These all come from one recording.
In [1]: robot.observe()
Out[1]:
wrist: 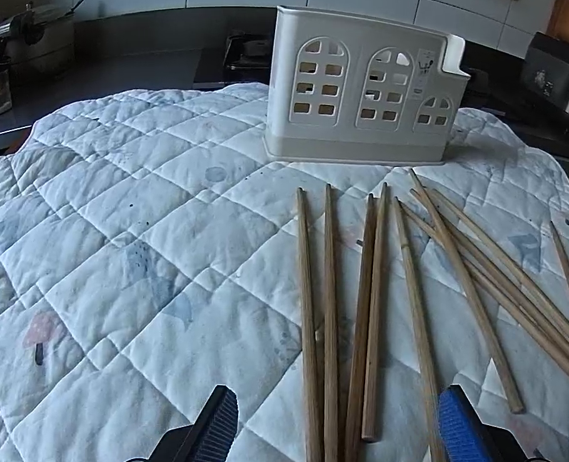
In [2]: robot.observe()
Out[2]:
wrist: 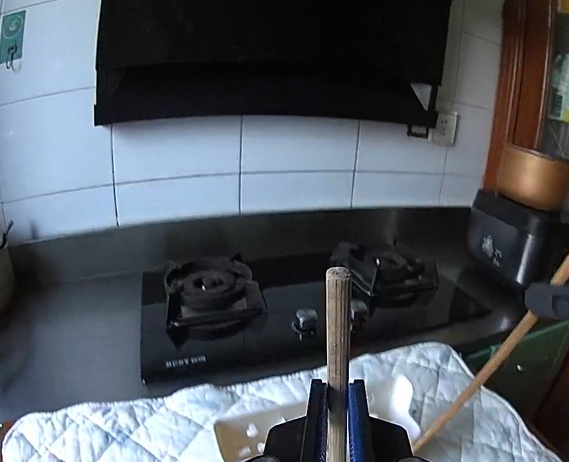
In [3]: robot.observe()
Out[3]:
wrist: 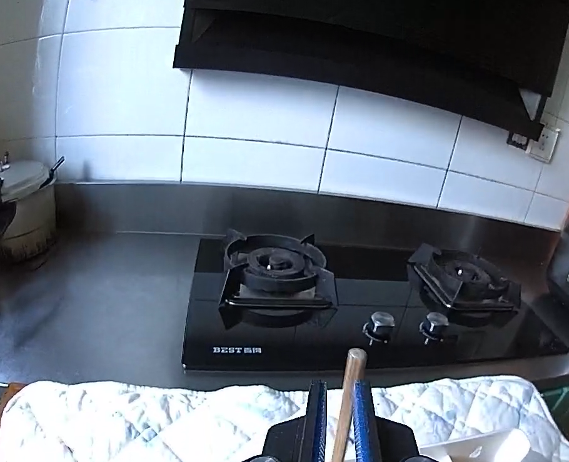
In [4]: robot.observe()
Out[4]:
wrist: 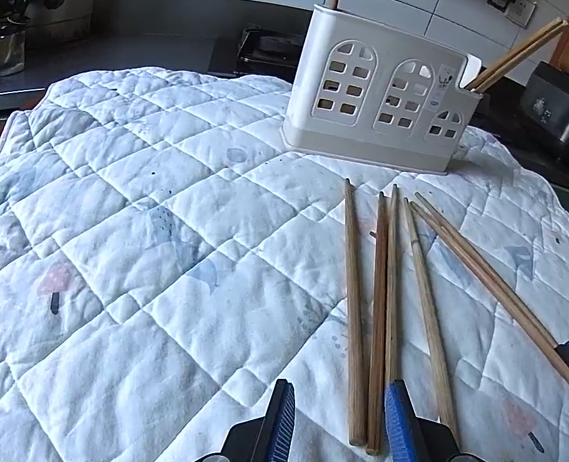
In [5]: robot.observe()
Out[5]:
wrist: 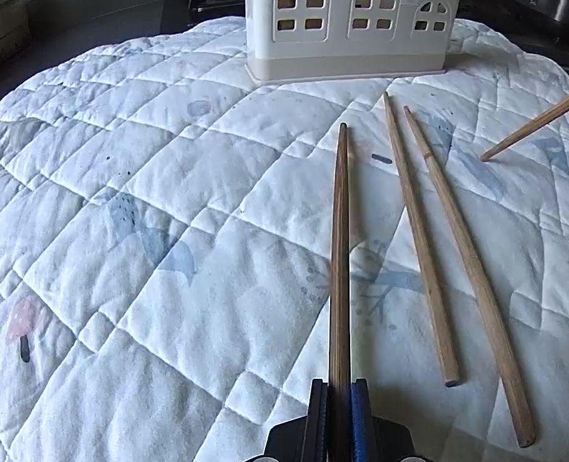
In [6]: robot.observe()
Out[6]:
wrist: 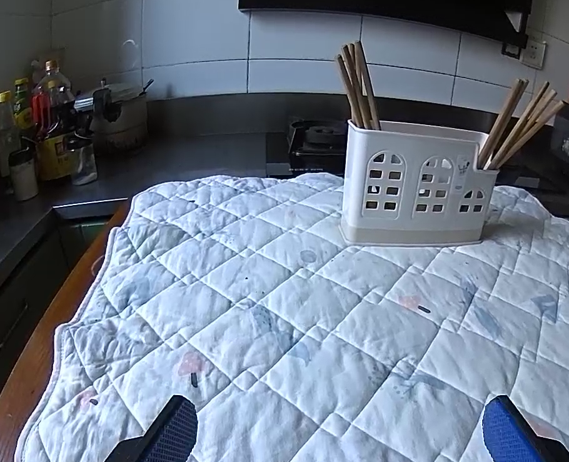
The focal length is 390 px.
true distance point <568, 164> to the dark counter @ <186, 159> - 104.5 cm
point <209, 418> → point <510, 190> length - 70.0 cm
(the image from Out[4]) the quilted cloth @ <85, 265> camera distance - 20.5 cm
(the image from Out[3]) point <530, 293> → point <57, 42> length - 131.0 cm
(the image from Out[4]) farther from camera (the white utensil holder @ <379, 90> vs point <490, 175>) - Point <490, 175>
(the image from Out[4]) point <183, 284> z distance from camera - 20.7 cm
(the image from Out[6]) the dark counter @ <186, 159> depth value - 90.0 cm
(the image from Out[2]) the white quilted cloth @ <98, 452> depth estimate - 39.5 cm
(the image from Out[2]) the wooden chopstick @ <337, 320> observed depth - 11.1 cm
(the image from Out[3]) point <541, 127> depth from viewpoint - 83.5 cm
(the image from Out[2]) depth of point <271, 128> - 98.2 cm
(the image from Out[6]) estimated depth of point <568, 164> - 89.1 cm
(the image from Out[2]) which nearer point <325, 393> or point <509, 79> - Point <325, 393>
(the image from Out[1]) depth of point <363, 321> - 20.2 cm
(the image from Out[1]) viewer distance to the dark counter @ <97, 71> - 77.3 cm
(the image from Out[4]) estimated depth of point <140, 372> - 15.9 cm
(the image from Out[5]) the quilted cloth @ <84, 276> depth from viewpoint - 17.3 cm
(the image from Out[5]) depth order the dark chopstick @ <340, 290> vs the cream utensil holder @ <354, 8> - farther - The cream utensil holder
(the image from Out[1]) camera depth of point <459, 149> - 44.6 cm
